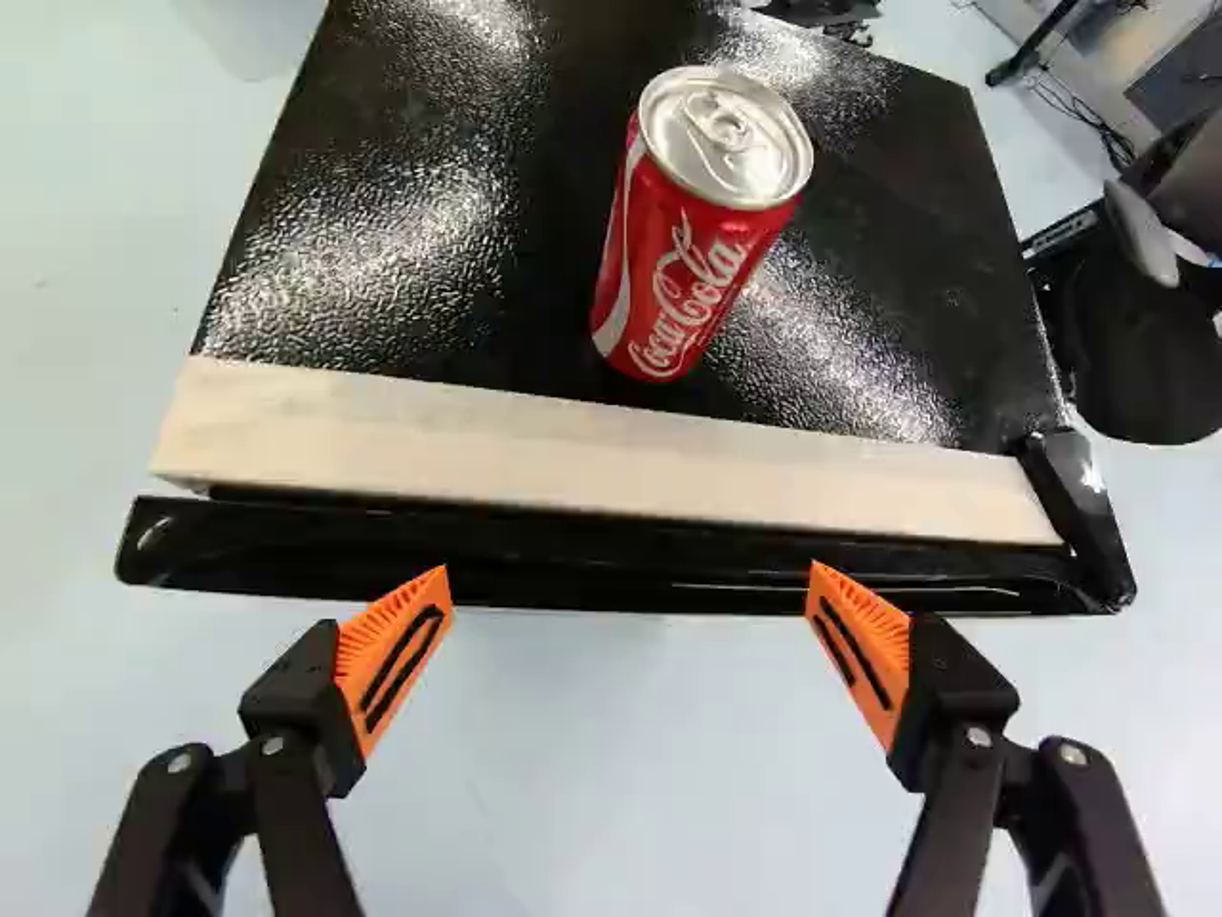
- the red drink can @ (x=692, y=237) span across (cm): 5.3
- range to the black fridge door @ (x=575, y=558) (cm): 18.8
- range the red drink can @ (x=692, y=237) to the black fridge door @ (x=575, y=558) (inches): 4.9
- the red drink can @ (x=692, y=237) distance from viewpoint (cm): 14.2
